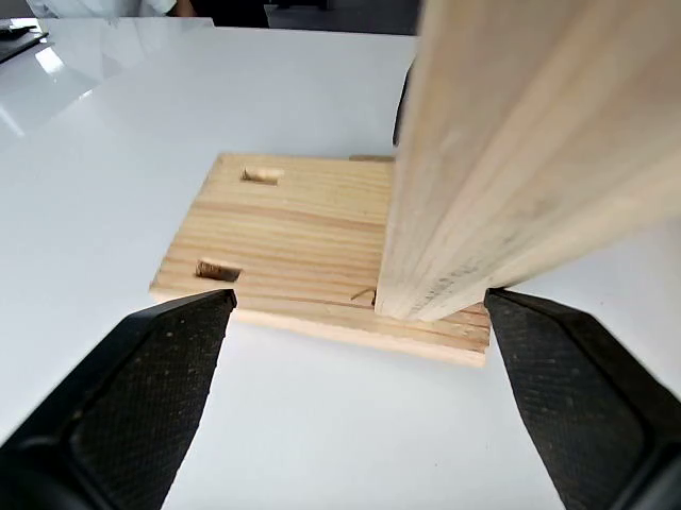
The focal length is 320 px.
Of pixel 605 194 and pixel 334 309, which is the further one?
pixel 334 309

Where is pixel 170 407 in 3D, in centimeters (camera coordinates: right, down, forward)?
(-3.7, 2.7, 6.7)

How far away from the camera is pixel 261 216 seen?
22.7 cm

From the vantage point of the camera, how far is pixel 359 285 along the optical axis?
191 millimetres

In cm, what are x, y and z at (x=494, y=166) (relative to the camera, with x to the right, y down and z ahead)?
(2.8, -2.1, 6.2)

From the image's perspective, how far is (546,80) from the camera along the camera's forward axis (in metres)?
0.04

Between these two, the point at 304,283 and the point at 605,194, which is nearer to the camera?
the point at 605,194

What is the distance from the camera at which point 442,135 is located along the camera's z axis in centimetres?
6.2

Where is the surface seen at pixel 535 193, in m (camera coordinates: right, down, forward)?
(0.037, -0.016, 0.064)

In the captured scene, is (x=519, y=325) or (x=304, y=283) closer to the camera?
(x=519, y=325)

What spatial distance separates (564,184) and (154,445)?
0.09m

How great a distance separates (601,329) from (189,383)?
89mm

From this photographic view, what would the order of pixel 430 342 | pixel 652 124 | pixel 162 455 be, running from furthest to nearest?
pixel 430 342 → pixel 162 455 → pixel 652 124

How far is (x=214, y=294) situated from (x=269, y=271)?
4.34 inches

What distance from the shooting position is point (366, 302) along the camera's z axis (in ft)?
0.61

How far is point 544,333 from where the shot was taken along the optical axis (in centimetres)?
7.1

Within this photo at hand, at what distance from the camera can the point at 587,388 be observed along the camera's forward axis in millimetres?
59

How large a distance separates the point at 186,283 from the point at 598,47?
21.5 centimetres

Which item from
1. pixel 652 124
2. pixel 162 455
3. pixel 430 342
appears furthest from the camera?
pixel 430 342

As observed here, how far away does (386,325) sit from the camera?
0.18 metres

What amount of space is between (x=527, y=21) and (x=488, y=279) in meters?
0.07

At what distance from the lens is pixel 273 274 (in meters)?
0.20

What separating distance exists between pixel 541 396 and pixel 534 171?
0.05 metres
